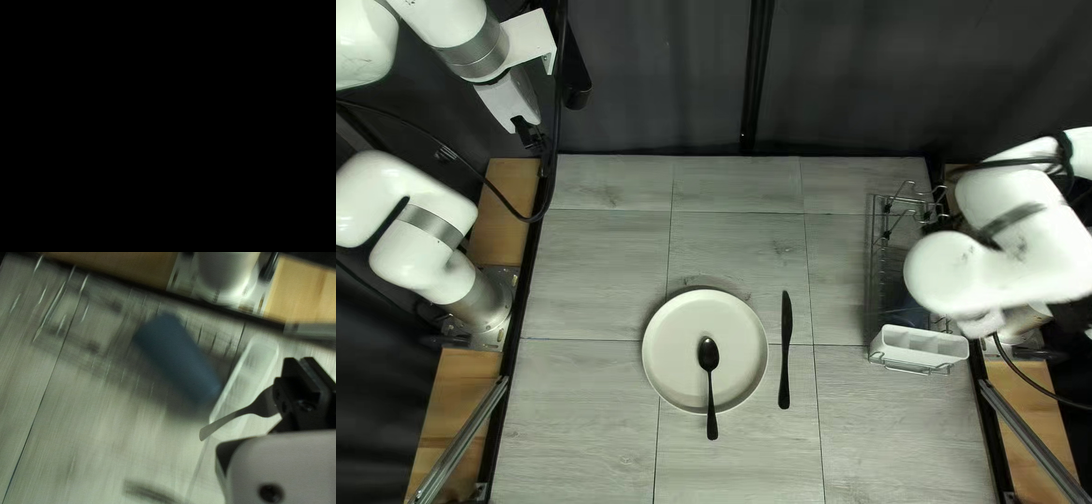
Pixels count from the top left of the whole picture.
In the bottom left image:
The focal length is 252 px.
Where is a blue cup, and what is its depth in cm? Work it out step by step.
Location: (180, 362)
Endpoints: (148, 320), (217, 399)
Size in the image = sqrt((217 - 148)**2 + (399 - 320)**2) = 105 px
Physical size ~ 14.9 cm
Depth = focal length * physical size / size in the image = 252 * 14.9 / 105 = 35.8 cm
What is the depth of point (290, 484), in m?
0.070
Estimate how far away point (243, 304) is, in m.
0.472
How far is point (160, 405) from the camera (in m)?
0.448
